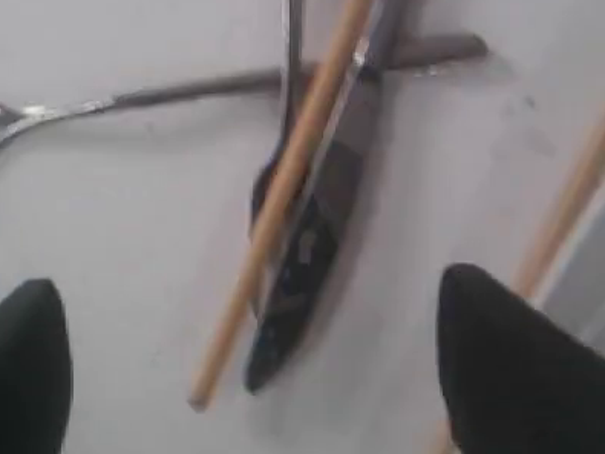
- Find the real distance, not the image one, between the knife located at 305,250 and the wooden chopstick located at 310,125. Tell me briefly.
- About 1.7 inches apart.
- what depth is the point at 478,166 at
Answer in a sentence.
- The camera is 10.5 inches from the point at 478,166.
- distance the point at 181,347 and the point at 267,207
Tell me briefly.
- roughly 2.2 inches
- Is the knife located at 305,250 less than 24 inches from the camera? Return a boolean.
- true
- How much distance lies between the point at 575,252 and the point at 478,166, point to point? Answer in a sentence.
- It comes to 1.7 inches.
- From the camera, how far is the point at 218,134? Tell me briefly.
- About 10.2 inches from the camera.
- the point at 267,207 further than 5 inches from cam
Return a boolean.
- true
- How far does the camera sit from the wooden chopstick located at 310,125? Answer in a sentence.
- It's about 9.8 inches away.
